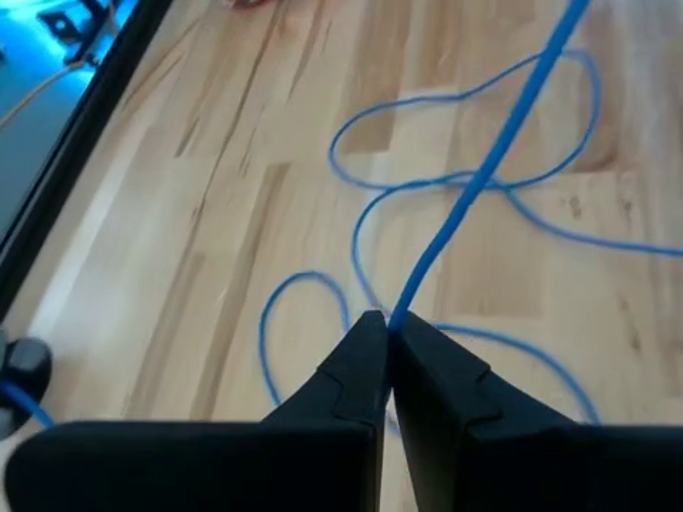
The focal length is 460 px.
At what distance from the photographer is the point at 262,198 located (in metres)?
0.31

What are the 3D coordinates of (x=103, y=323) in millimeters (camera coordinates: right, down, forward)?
(-155, 44, 297)

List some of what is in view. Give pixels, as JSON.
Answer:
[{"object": "cord", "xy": [477, 187]}]

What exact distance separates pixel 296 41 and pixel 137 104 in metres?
0.16

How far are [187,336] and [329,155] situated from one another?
146mm

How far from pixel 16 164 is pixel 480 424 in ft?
8.49

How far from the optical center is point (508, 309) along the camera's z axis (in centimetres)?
21.9

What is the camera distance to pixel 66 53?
2539 mm

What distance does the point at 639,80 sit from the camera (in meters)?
0.26

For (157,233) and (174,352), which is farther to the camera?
(157,233)

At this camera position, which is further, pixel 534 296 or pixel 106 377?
pixel 106 377

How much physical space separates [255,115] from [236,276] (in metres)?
0.14

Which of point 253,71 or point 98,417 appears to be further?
point 253,71

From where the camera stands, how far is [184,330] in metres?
0.27

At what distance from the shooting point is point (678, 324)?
0.19 m

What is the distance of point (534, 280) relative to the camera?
0.22 meters

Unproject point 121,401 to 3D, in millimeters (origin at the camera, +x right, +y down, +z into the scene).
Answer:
(-127, 84, 263)

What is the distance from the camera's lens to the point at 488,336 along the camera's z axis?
216 millimetres
